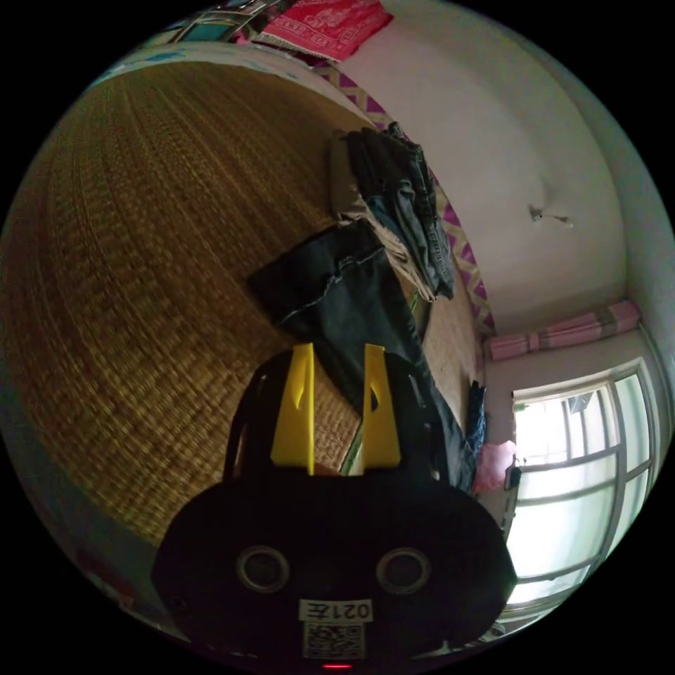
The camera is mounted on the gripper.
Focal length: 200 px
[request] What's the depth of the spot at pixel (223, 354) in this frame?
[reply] 0.153 meters
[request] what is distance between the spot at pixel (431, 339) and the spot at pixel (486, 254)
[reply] 1.928 meters
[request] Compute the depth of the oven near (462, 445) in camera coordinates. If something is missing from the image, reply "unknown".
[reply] unknown
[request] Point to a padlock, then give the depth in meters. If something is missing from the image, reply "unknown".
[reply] unknown
